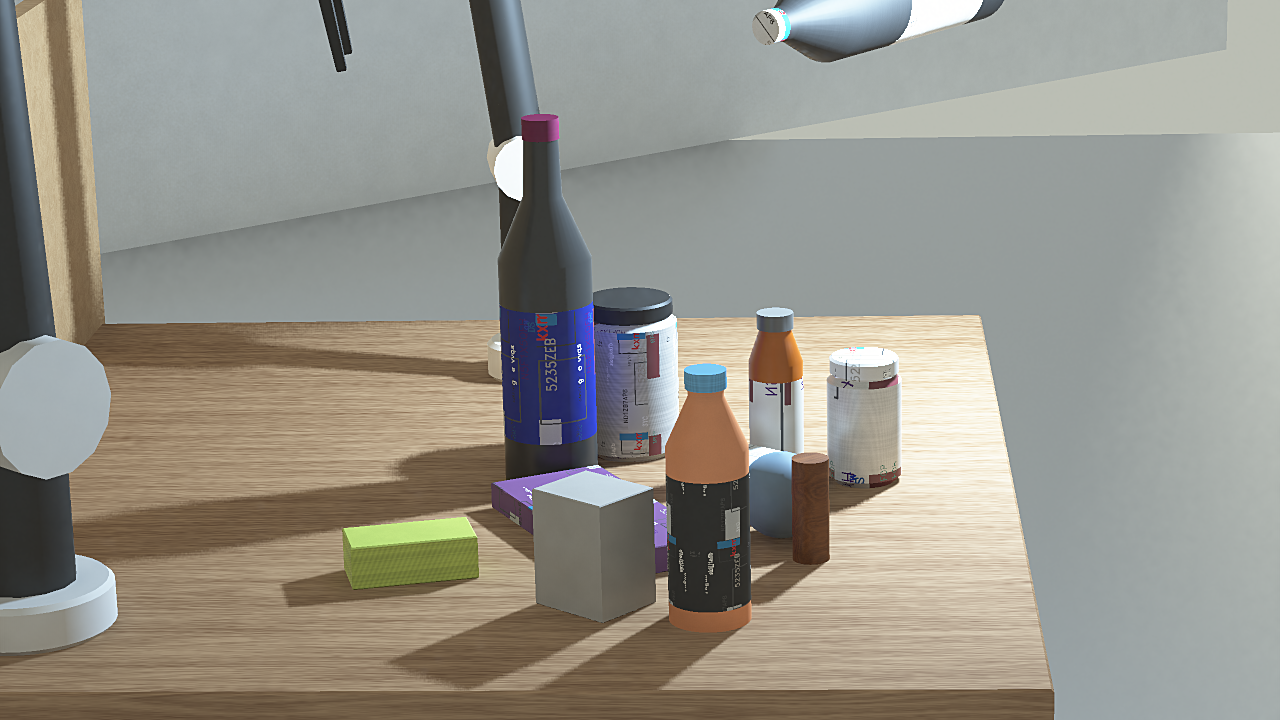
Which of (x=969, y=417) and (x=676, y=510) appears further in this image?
(x=969, y=417)

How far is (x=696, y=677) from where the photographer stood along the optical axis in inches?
83.79

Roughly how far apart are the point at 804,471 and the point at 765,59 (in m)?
4.696

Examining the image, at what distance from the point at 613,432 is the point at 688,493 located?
0.412 metres

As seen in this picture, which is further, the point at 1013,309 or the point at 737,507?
the point at 1013,309

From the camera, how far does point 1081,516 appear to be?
14.286 ft

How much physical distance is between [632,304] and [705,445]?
418 mm

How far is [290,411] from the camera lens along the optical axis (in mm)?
2775

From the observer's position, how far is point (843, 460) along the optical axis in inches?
98.99

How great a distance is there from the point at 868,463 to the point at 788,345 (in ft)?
0.384

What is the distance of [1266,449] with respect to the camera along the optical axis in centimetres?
463.3

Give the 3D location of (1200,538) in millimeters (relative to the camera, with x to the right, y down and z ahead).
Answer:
(763, 243, 4252)

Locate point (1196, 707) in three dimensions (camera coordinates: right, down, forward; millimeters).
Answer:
(653, 408, 3668)

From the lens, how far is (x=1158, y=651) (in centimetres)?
384.6

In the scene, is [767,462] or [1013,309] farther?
[1013,309]

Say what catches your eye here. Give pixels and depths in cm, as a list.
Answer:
- jar [864,417]: 249.8 cm

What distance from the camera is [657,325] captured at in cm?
257.9

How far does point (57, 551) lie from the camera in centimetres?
222.1
